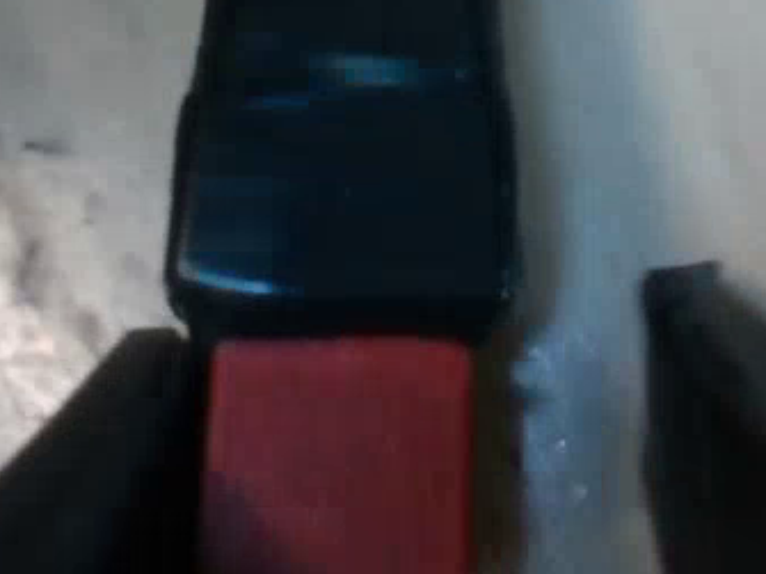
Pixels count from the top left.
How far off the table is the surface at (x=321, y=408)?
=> 2.2 cm
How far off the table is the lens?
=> 12.6 cm
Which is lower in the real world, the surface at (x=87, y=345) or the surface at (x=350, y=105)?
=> The surface at (x=87, y=345)
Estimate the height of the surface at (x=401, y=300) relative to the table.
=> 2.3 cm
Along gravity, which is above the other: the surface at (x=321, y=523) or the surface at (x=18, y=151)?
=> The surface at (x=321, y=523)
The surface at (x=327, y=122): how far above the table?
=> 2.3 cm
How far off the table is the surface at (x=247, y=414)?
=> 2.2 cm
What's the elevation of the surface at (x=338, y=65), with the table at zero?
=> 2.3 cm
